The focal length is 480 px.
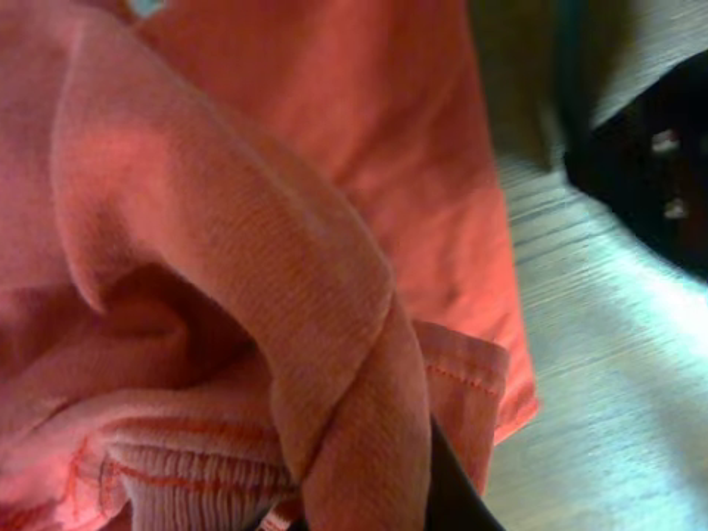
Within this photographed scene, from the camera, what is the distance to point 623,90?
18.9cm

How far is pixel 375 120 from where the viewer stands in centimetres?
17.8

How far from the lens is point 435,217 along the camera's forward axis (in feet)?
0.633

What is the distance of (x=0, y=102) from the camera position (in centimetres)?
16.1

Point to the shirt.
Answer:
(224,221)

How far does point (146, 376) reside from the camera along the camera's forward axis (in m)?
0.161

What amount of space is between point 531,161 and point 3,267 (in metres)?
0.200

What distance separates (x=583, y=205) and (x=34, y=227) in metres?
0.211

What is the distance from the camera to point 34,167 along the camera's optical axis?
0.530 ft

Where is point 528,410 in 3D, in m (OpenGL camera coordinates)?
(0.088, -0.073, -0.234)

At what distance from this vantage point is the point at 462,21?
0.567 ft

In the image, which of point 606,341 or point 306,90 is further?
point 606,341

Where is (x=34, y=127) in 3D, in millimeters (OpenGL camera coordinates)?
(-100, 44, -161)

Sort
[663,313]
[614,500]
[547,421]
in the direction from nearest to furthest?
[663,313]
[547,421]
[614,500]

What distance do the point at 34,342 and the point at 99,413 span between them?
0.044m

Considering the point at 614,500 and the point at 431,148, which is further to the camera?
the point at 614,500

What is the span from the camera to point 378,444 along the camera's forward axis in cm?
7.4

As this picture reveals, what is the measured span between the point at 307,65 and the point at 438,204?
7.1 centimetres
